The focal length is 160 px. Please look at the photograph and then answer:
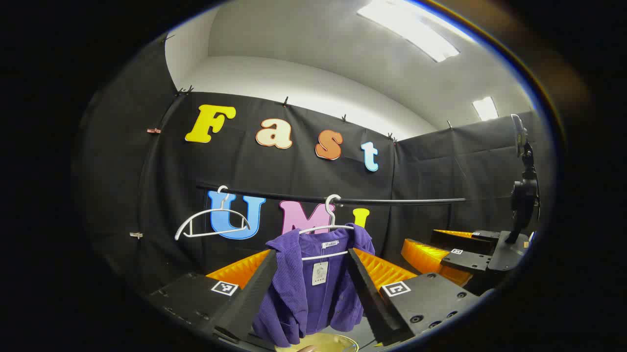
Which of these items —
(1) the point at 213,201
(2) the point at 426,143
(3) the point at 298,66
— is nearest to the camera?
(1) the point at 213,201

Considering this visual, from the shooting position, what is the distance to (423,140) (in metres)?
0.94

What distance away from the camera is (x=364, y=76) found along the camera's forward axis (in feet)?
5.35

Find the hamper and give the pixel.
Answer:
(325, 342)

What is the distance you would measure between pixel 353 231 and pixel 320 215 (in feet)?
1.60

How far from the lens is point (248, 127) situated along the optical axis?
0.85 metres

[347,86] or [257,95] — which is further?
[347,86]

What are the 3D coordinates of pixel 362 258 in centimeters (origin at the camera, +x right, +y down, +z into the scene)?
(4.6, 8.5, 12.2)

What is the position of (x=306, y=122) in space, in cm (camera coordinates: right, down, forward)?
(-4.7, -43.3, 101.6)

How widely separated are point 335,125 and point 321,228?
95.3cm

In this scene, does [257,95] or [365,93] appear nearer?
[257,95]

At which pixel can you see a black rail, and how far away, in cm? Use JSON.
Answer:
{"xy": [391, 201], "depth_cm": 36.1}

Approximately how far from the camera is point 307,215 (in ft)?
2.88

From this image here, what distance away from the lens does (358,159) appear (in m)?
1.09

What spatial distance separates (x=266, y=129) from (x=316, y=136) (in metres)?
0.34

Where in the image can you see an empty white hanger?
(213, 222)

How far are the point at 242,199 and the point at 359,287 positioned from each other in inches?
31.49

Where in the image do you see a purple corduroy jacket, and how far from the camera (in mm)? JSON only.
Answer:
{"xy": [313, 293], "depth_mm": 352}

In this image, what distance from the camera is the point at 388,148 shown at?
123.7 centimetres

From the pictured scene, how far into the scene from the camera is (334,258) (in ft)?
1.29

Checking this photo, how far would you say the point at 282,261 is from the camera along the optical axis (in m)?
0.28
